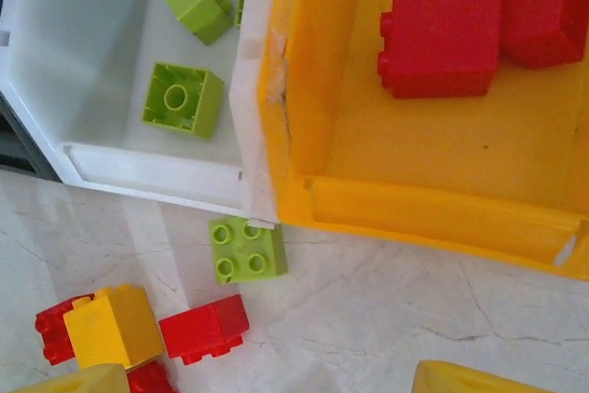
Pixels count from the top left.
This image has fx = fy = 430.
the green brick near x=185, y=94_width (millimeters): 36
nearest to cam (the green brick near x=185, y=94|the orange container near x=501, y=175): orange container
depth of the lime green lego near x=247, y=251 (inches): 7.9
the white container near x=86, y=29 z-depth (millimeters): 207
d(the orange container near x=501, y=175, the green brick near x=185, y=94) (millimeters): 153
